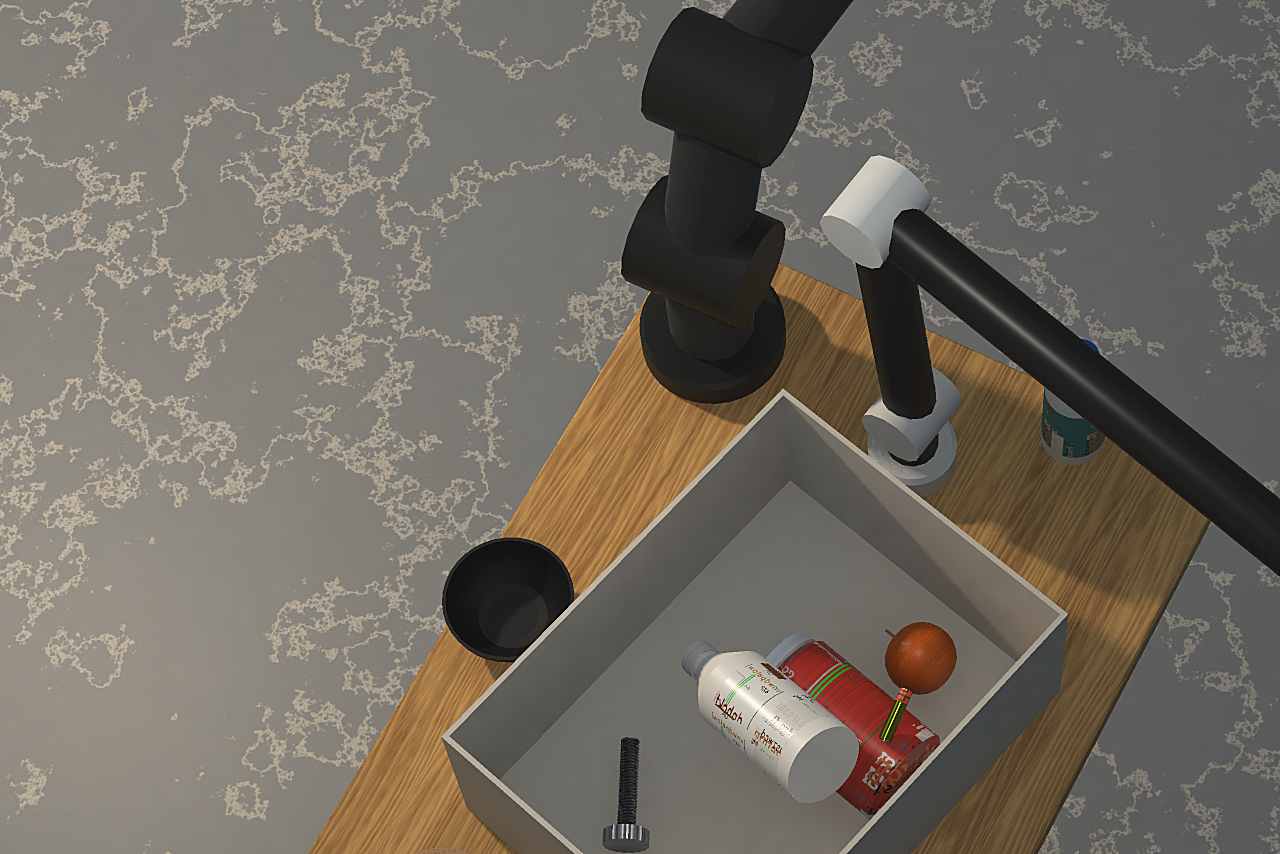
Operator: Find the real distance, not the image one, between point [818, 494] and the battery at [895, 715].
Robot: 0.25 m
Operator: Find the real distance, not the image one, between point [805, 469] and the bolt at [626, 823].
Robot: 0.34 m
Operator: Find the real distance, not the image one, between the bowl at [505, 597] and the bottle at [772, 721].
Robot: 0.33 m
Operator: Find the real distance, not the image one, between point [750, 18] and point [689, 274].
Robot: 0.23 m
